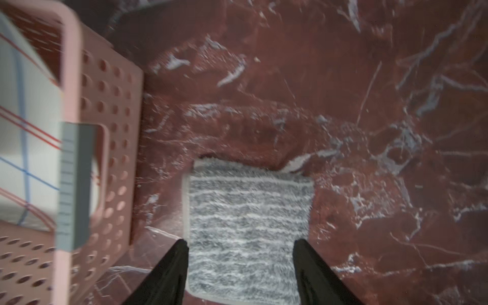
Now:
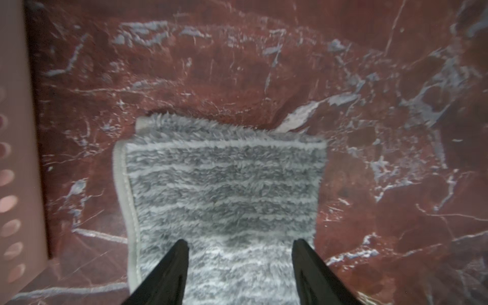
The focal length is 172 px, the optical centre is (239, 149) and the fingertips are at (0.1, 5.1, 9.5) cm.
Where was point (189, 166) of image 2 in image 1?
[224, 191]
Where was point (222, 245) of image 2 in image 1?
[241, 246]
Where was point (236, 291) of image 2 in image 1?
[249, 282]
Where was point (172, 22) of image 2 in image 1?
[219, 104]
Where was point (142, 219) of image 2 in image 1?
[192, 223]
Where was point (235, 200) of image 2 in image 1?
[251, 216]
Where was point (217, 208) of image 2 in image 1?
[239, 220]
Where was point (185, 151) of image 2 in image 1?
[222, 182]
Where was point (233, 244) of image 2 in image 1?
[248, 246]
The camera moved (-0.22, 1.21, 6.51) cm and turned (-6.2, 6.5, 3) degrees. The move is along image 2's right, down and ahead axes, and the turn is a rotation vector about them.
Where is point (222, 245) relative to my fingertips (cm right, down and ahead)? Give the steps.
Same point in image 1: (241, 246)
Lens distortion: small
Without the rotation = (241, 246) rotated by (6.2, -6.5, -3) degrees = (226, 223)
Shift in y = 223 - 245 = -22 px
Pixels from centre = 223 - 149 = 74 px
Depth = (focal length * move down - pixels from centre * move ahead) / shift = (172 * 1.21 - 74 * 6.51) / (-22) = (208.12 - 481.74) / (-22) = -273.62 / (-22) = 12.4 cm
Right of the camera ≈ -1.3 cm
Down from the camera ≈ 6.4 cm
Offset = (right, down, depth) - fingertips = (-1.3, 6.4, 12.4) - (0.1, 5.1, 9.5) = (-1.4, 1.3, 2.9) cm
Between the fingers? no
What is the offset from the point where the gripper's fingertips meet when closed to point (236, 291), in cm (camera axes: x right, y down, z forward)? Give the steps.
Same point in image 1: (249, 282)
Lens distortion: small
Without the rotation = (249, 282) rotated by (6.2, -6.5, -3) degrees = (235, 254)
Shift in y = 254 - 291 = -37 px
Pixels from centre = 254 - 149 = 105 px
Depth = (focal length * move down - pixels from centre * move ahead) / shift = (172 * 1.21 - 105 * 6.51) / (-37) = (208.12 - 683.55) / (-37) = -475.43 / (-37) = 12.8 cm
Right of the camera ≈ -0.3 cm
Down from the camera ≈ 9.8 cm
Offset = (right, down, depth) - fingertips = (-0.3, 9.8, 12.8) - (0.1, 5.1, 9.5) = (-0.4, 4.7, 3.3) cm
Between the fingers? no
